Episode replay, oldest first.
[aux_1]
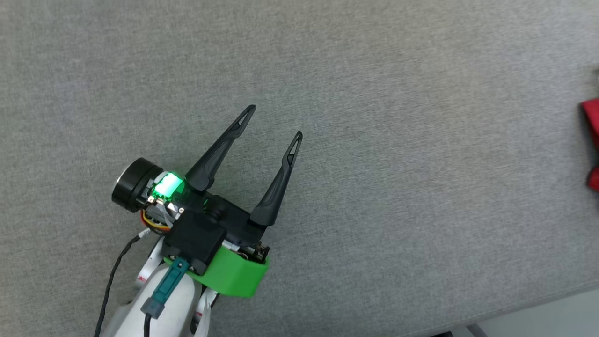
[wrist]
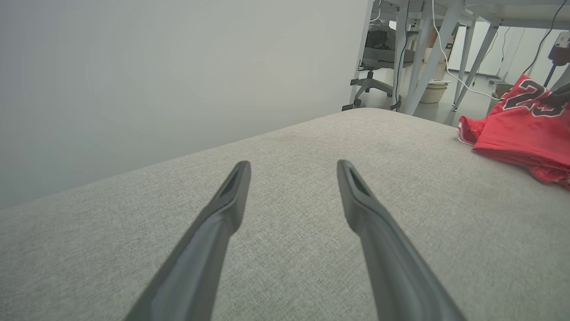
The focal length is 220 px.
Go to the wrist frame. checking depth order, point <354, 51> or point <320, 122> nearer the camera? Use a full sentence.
The nearer to the camera, of point <354, 51> and point <320, 122>, is point <320, 122>.

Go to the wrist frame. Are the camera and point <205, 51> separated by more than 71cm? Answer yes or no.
No

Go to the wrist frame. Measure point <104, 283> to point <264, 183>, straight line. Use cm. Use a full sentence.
A straight line from point <104, 283> to point <264, 183> would be 13.4cm long.

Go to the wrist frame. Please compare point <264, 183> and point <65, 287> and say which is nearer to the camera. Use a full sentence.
From the camera's viewpoint, the closer of point <264, 183> and point <65, 287> is point <65, 287>.

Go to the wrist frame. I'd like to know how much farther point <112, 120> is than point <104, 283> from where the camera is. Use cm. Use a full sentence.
From the viewpoint, point <112, 120> is farther than point <104, 283> by approximately 25.9cm.

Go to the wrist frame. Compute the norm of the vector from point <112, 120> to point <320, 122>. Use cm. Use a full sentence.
Point <112, 120> and point <320, 122> sit about 37.4cm from each other.

